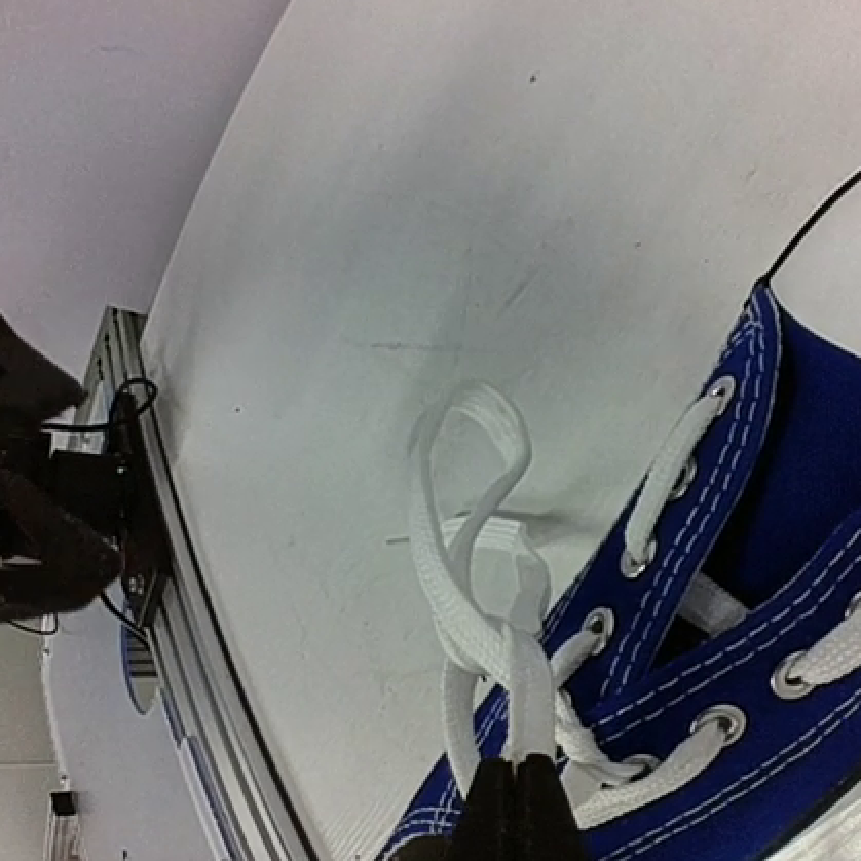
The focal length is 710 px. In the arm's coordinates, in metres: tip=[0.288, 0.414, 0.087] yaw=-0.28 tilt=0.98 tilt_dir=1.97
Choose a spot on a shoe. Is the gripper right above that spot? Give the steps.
Shoe: at (847, 543)
Where the gripper would land: (644, 742)
Gap right in the picture: about 0.034 m
Gap up in the picture: about 0.034 m
Picture right, in the arm's axes = (cos(yaw), sin(yaw)) = (cos(-0.28), sin(-0.28)) = (0.961, -0.276)
Picture up, in the arm's axes = (-sin(yaw), cos(yaw)) = (0.276, 0.961)
Move = gap right * picture right + gap up * picture up = 0.034 * (0.961, -0.276) + 0.034 * (0.276, 0.961) = (0.042, 0.023) m
Target = tip + move = (0.288, 0.414) + (0.042, 0.023) = (0.330, 0.437) m
Length of the move = sqrt(0.042^2 + 0.023^2) = 0.048 m
Lined up (within 0.02 m)? 0.048 >= 0.02, so no
